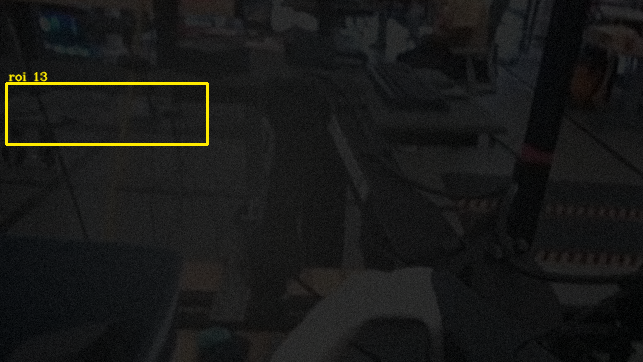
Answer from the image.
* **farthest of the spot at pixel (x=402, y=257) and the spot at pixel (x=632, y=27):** The spot at pixel (x=632, y=27).
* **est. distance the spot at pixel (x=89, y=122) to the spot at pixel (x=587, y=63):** 15.1 ft.
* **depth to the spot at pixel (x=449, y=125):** 3.9 ft.
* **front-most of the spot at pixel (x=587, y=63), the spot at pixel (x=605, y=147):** The spot at pixel (x=605, y=147).
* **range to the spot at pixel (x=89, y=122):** 8.3 ft.
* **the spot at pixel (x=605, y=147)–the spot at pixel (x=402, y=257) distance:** 14.8 ft.
